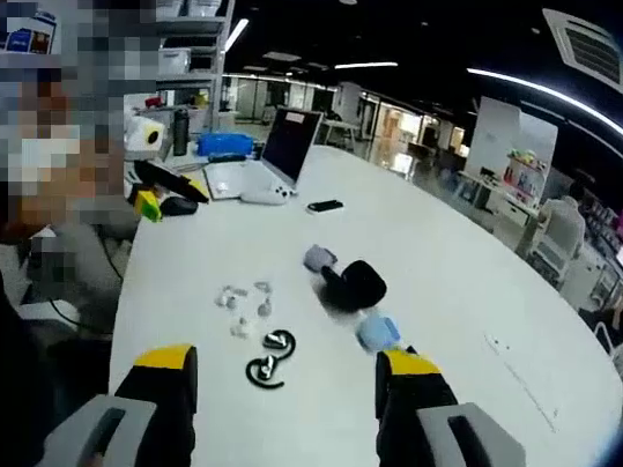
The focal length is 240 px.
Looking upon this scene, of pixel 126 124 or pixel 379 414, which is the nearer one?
pixel 379 414

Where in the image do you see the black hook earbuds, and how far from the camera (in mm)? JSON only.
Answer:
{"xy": [269, 357], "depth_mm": 262}

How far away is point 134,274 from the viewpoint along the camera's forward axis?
33.1 cm

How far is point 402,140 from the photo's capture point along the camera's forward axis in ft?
18.238

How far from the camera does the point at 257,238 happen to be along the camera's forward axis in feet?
1.635

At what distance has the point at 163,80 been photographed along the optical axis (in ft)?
4.642

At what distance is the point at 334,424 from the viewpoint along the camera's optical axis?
0.674 feet

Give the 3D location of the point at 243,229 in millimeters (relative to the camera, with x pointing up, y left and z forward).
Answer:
(9, 149, 521)

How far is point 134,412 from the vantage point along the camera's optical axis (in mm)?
46

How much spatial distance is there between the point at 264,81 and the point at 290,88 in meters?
0.718

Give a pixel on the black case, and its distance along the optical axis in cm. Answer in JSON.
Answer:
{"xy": [355, 284], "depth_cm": 39.4}

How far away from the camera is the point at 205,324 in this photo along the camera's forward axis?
11.46 inches

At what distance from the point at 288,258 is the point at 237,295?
0.446 feet

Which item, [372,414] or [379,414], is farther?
[372,414]

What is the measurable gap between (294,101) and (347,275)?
6.248 m

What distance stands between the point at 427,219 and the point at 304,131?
50.7 cm

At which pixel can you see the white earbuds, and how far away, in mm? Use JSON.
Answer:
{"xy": [265, 308], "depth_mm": 339}

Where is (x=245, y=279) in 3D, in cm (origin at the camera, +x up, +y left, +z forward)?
(-7.6, 10.8, 38.7)

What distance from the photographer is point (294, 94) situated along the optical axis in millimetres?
5505

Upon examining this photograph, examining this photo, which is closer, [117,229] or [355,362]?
[355,362]

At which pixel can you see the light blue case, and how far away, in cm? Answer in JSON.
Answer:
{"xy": [378, 331], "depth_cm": 30.6}
